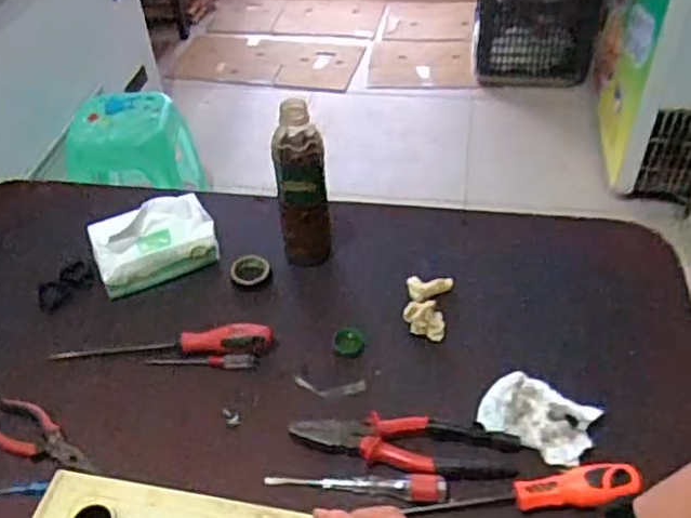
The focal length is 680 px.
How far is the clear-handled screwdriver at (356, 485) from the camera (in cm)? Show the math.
Edges: (263, 483), (448, 483)
True size across the view: about 16.9 cm
Size in the image = 448 - 263 = 185 px
Distance = focal length * true size / size in the image = 680 * 16.9 / 185 = 62.1 cm
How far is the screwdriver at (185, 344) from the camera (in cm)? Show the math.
Edges: (49, 356), (274, 338)
True size across the view: about 24.8 cm
Size in the image = sqrt((274 - 49)^2 + (356 - 338)^2) = 226 px
Distance = focal length * true size / size in the image = 680 * 24.8 / 226 = 74.6 cm
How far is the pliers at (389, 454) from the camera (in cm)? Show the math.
Edges: (289, 434), (511, 467)
True size across the view: about 21.0 cm
Size in the image = sqrt((511 - 289)^2 + (467 - 434)^2) = 224 px
Distance = focal length * true size / size in the image = 680 * 21.0 / 224 = 63.8 cm
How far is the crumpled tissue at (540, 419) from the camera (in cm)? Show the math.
Edges: (484, 393), (593, 445)
True size across the view: about 11.6 cm
Size in the image = sqrt((593 - 484)^2 + (445 - 393)^2) = 121 px
Distance = focal length * true size / size in the image = 680 * 11.6 / 121 = 65.2 cm
